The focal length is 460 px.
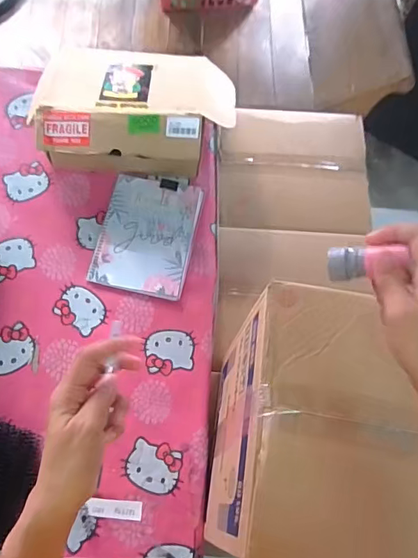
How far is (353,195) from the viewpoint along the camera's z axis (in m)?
0.984

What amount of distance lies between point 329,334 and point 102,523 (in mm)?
418

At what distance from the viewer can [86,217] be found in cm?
83.7

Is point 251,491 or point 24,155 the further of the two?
point 24,155

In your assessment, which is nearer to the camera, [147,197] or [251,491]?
[251,491]

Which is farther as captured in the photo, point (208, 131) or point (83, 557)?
point (208, 131)

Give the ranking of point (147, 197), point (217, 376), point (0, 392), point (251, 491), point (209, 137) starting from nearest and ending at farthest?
point (251, 491)
point (0, 392)
point (217, 376)
point (147, 197)
point (209, 137)

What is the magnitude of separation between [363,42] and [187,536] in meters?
1.563

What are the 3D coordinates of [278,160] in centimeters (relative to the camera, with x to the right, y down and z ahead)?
(13.3, -23.4, 102.6)

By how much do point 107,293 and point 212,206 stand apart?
0.258m

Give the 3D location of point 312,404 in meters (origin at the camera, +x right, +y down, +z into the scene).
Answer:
(0.097, 0.125, 0.455)

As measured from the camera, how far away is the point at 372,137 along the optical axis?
2.272m

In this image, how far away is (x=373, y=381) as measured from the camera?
18.45 inches

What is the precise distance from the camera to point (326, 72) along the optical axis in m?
1.641

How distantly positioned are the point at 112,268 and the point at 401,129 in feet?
6.020

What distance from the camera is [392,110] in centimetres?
222.7

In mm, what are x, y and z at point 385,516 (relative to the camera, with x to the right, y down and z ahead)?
(152, 210, 405)

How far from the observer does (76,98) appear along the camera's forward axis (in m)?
0.802

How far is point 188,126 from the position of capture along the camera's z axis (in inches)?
30.55

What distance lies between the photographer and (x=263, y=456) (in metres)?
0.423

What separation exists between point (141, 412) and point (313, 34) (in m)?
1.556

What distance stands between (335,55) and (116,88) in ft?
3.434

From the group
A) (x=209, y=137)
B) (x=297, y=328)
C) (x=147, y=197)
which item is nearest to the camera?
(x=297, y=328)
